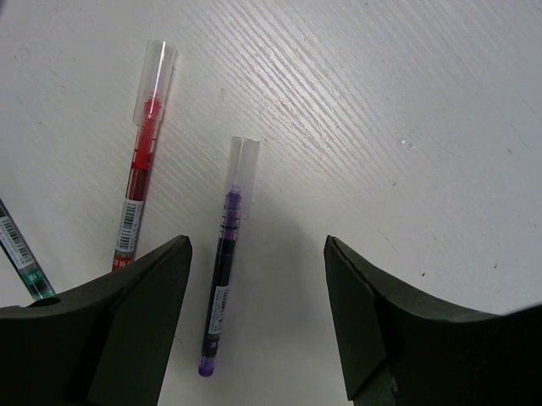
Along the tool axis, the green pen located at column 13, row 244 sits beyond the tool tip by 16 millimetres.
Of the two candidates, the red pen located at column 161, row 52 and the dark purple pen located at column 243, row 152, the one nearest the TCP is the dark purple pen.
The lateral move that lines the hand up with the green pen located at column 13, row 244 is 136 millimetres to the left.
